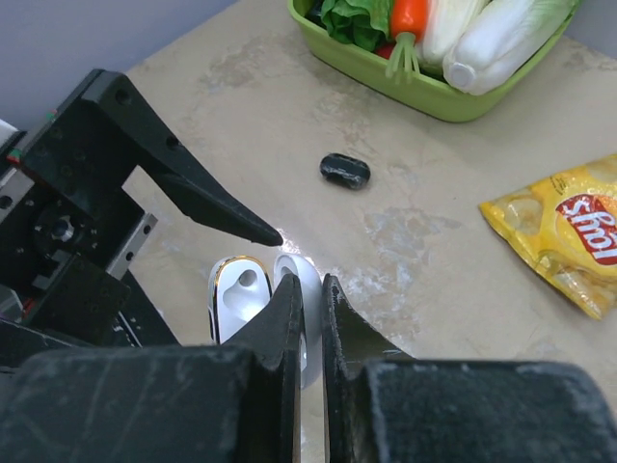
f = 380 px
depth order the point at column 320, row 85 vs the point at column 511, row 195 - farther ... The point at column 320, row 85.
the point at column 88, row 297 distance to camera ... 20.0 cm.
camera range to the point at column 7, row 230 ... 17.0 cm.
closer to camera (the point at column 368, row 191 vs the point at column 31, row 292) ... The point at column 31, row 292.
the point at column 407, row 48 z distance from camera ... 43.0 cm.
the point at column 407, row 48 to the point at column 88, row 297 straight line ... 40.6 cm.
